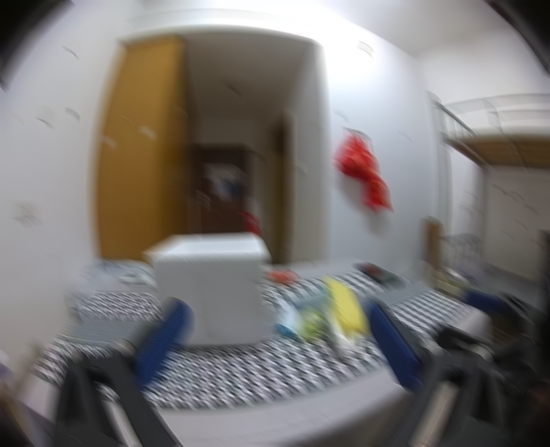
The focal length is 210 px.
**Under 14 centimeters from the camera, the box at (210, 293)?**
nope

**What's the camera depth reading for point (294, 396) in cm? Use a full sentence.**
The camera depth at point (294, 396) is 21.5 centimeters.

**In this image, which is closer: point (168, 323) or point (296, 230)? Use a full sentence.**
Of the two, point (168, 323) and point (296, 230), the one nearest the camera is point (168, 323).

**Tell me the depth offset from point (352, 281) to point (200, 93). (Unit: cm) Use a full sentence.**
The camera's distance to point (200, 93) is greater than its distance to point (352, 281) by 173.3 centimeters.

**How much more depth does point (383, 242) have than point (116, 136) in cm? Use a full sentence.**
How much farther point (383, 242) is than point (116, 136) from the camera: 67.1 centimeters.

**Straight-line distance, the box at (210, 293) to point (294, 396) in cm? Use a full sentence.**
The direct distance between the box at (210, 293) and point (294, 396) works out to 18.6 centimeters.

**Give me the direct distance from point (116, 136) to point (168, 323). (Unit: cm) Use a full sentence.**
distance from point (116, 136) to point (168, 323) is roughly 176.8 centimeters

